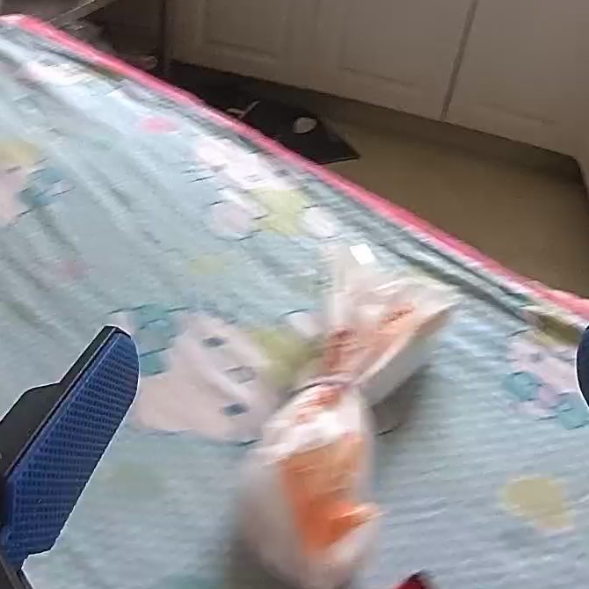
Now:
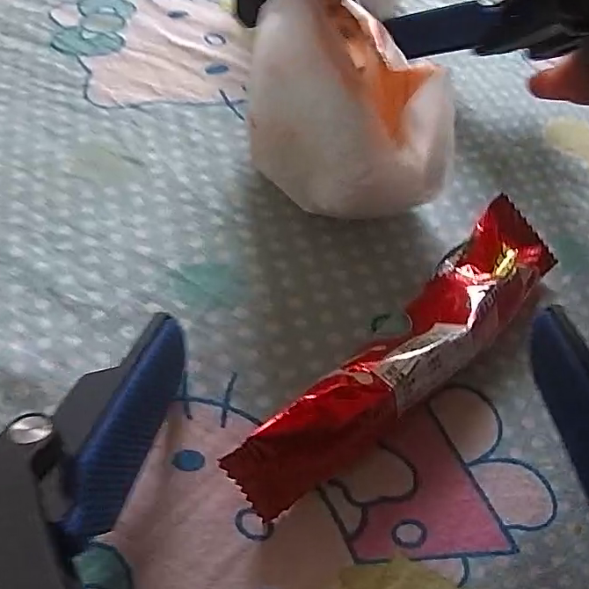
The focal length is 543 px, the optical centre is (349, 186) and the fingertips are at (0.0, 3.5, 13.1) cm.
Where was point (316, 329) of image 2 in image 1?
out of view
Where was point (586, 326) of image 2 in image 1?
out of view
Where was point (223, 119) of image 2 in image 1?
[232, 459]
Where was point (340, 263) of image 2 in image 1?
out of view
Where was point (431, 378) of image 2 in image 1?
out of view
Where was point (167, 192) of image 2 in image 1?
[176, 515]
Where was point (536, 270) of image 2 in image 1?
out of view
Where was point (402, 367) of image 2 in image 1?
out of view
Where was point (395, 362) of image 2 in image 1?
out of view
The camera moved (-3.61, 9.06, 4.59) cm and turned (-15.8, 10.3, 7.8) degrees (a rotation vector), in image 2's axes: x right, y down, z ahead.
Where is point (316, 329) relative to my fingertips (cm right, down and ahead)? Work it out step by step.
In image 1: out of view, so can't triangulate
Estimated depth ≈ 13.6 cm
Right of the camera = (x - centre x) * depth / focal length = (316 - 349) * 13.6 / 543 = -0.8 cm
Down from the camera = (y - centre y) * depth / focal length = (329 - 186) * 13.6 / 543 = 3.6 cm
From the fingertips = (right, down, depth) - fingertips = (-0.8, 3.6, 13.6) - (0.0, 3.5, 13.1) = (-0.8, 0.1, 0.5) cm
Between the fingers? yes
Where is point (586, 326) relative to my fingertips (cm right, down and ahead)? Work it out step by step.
In image 1: out of view, so can't triangulate
Estimated depth ≈ 15.1 cm
Right of the camera ≈ 7.3 cm
Down from the camera ≈ 4.3 cm
From the fingertips = (right, down, depth) - fingertips = (7.3, 4.3, 15.1) - (0.0, 3.5, 13.1) = (7.3, 0.8, 2.0) cm
Between the fingers? no
